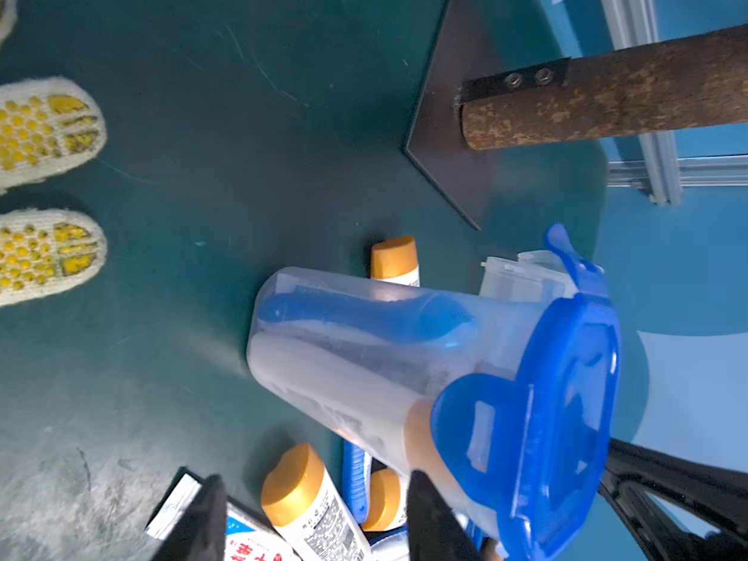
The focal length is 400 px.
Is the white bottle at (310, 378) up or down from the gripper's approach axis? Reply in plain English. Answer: Go down.
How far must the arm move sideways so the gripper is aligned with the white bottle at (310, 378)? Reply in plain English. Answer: From here, 0.002m to the left.
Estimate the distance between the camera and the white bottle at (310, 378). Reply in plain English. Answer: The depth is 0.176m.
